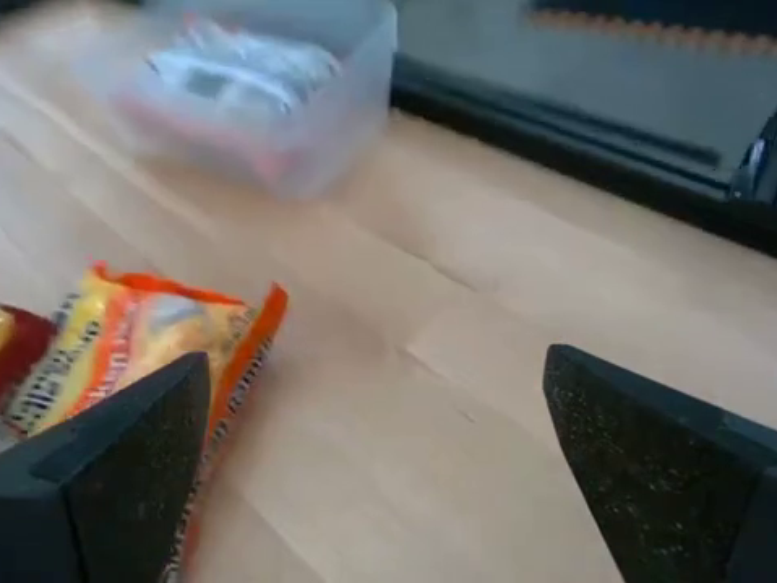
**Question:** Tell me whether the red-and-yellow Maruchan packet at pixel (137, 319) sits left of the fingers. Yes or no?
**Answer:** yes

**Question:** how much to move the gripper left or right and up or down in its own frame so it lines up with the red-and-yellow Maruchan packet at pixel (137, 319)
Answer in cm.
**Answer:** 9.0 centimetres left; 3.4 centimetres down

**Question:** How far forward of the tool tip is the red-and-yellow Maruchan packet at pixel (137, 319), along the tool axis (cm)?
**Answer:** 10.9 centimetres

